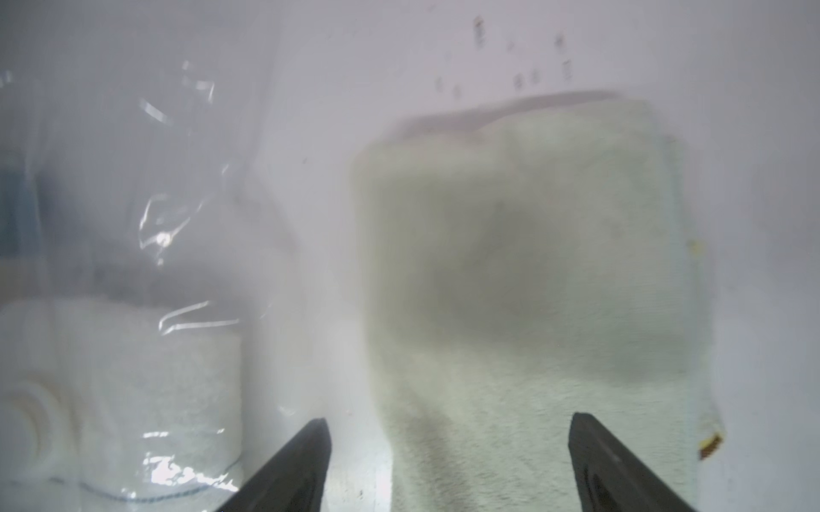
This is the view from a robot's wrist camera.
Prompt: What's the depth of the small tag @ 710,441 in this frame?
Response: Roughly 15.6 centimetres.

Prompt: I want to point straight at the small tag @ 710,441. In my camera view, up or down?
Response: Down.

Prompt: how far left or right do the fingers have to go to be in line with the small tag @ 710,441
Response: Right: 15.3 centimetres.

